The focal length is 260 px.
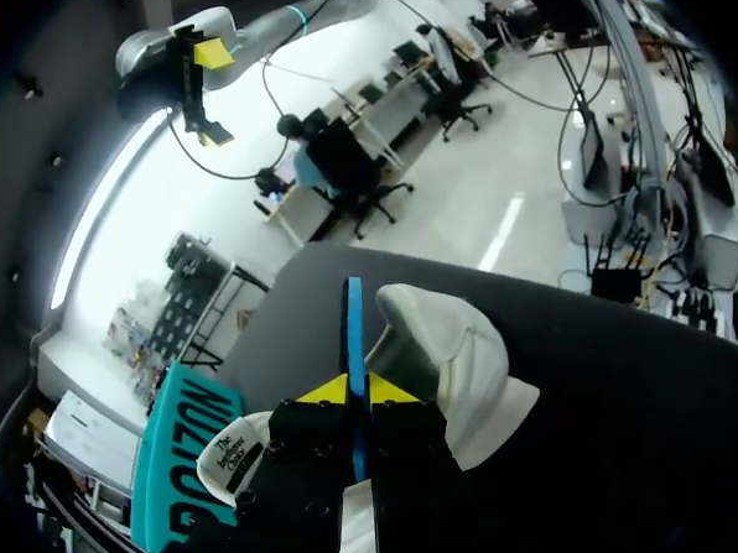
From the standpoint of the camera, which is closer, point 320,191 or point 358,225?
point 320,191

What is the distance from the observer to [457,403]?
10.6cm

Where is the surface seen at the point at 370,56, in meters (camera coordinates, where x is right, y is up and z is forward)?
(0.062, 3.208, 2.808)

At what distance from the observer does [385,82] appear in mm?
2857

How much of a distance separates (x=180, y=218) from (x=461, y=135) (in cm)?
307.7

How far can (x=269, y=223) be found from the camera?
273.3cm

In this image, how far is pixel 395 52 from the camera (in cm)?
284.7

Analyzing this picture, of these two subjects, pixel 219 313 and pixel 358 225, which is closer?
pixel 358 225

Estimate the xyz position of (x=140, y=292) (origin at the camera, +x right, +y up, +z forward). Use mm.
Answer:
(-2409, -172, 1979)

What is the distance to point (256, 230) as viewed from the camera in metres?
2.683

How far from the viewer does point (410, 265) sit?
0.337 metres

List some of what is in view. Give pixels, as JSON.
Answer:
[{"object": "thin blue insole", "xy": [355, 321]}]

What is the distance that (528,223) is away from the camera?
3.769ft

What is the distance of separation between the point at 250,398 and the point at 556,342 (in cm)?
48.5

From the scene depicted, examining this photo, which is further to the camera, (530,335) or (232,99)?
(232,99)

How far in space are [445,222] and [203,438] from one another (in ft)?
5.529

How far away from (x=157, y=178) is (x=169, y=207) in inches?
14.73

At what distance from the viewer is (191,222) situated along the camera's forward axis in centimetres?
230.1
